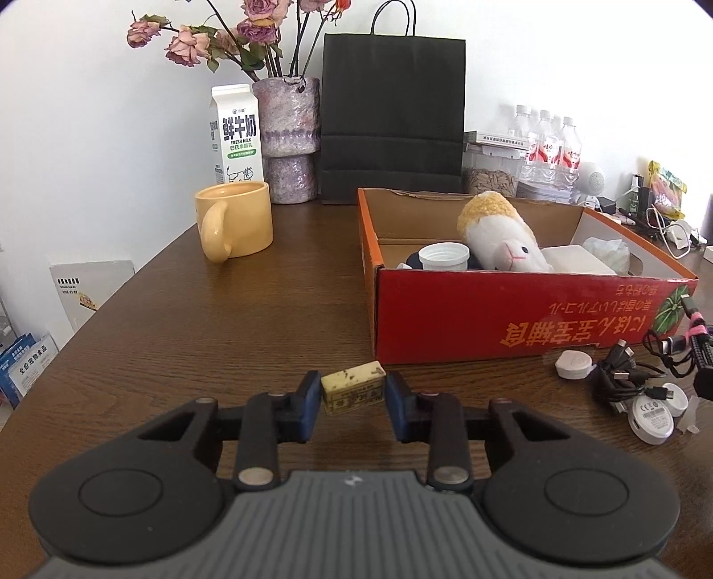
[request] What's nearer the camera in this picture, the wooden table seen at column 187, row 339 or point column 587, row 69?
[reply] The wooden table seen at column 187, row 339, by the look of it.
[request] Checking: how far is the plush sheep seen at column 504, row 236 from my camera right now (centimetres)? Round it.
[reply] That's 24cm.
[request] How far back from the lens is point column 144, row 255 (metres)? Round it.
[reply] Around 0.77m.
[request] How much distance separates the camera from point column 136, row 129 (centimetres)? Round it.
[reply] Somewhere near 60cm.
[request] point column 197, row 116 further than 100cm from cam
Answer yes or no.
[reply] No
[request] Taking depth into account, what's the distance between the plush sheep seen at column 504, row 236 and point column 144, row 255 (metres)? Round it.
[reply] The distance is about 0.87m.
